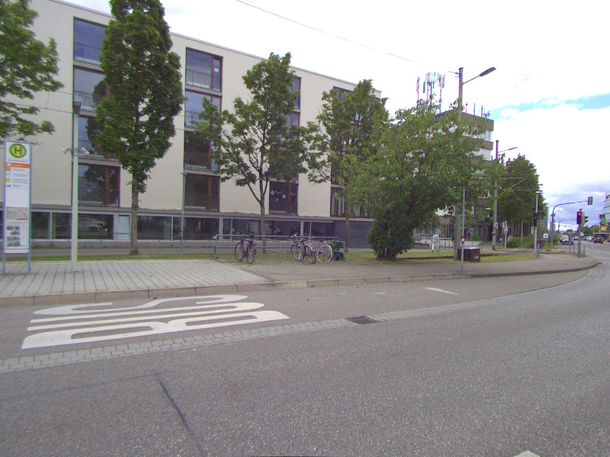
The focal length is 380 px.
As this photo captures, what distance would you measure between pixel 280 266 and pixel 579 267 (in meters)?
15.2

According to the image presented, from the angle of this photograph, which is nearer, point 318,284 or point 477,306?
point 477,306

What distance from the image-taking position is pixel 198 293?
802 centimetres

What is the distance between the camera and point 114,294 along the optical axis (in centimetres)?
729

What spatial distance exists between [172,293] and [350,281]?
484cm

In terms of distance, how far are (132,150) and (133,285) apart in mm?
10816

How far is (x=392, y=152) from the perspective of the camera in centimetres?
1324

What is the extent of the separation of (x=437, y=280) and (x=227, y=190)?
18102 mm

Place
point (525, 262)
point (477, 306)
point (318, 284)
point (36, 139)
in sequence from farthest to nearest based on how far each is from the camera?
point (36, 139) > point (525, 262) > point (318, 284) > point (477, 306)

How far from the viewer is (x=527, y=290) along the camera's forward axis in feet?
35.9

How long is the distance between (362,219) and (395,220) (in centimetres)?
1560

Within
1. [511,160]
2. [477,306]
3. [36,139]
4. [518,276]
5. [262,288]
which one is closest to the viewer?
[477,306]

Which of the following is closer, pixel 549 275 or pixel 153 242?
pixel 549 275

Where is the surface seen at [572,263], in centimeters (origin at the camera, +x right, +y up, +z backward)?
(1318, -165, -1913)

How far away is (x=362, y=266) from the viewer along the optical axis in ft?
42.6

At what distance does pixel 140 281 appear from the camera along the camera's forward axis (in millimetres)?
8265

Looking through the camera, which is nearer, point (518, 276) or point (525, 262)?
point (518, 276)

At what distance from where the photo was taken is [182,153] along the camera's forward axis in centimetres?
2482

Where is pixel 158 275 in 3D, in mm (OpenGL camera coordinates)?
(-3581, -1111, -8984)

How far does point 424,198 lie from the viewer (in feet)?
53.9

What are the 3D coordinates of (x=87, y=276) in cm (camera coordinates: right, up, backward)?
(-511, -108, -860)

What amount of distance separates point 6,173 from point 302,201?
2256 centimetres

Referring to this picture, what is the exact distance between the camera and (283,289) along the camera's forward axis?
896 centimetres
